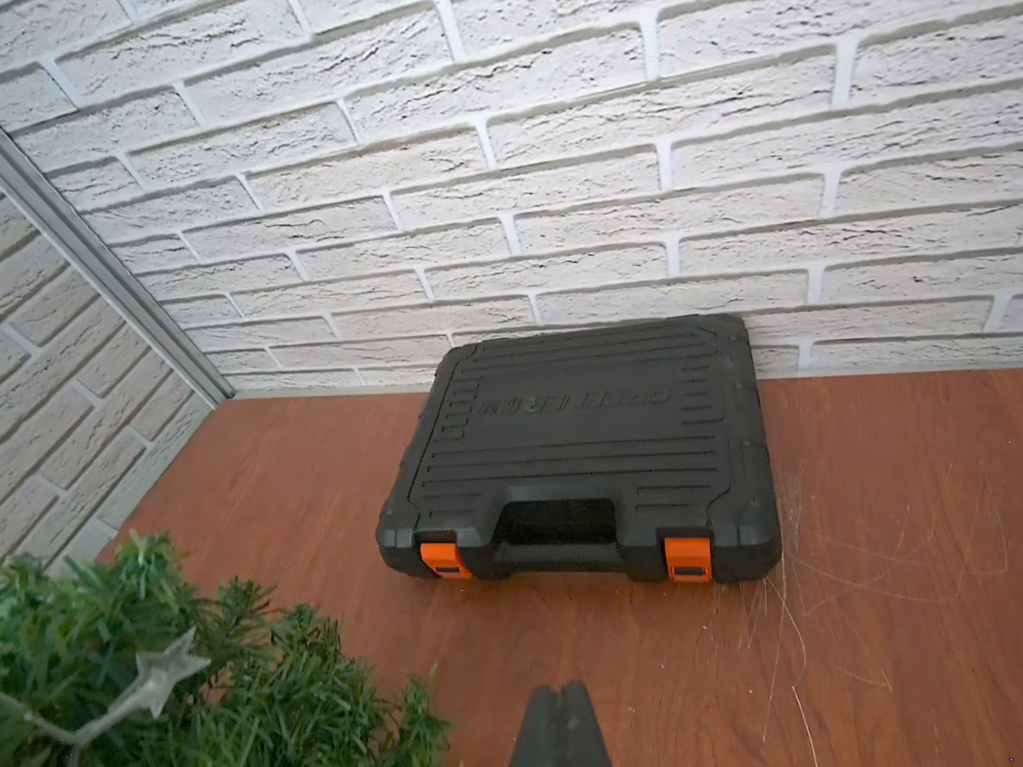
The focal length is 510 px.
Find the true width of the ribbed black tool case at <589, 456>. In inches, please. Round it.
14 in
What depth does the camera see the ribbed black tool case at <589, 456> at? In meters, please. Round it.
0.47 m
